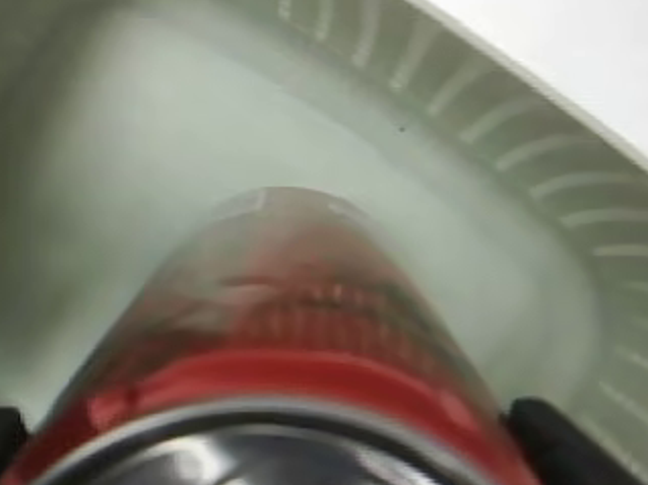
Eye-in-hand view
Camera distance of the point at (102,258), in mm? 268 mm
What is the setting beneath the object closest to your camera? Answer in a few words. Inside a pale green slotted basket
distance from camera to the basket at (640,295), in mm? 254 mm
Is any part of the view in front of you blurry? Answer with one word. Yes
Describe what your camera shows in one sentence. A blurry red cylindrical object with a shiny metallic top is close to the camera, above a pale green container with slotted sides, and dark tips show at both lower edges.
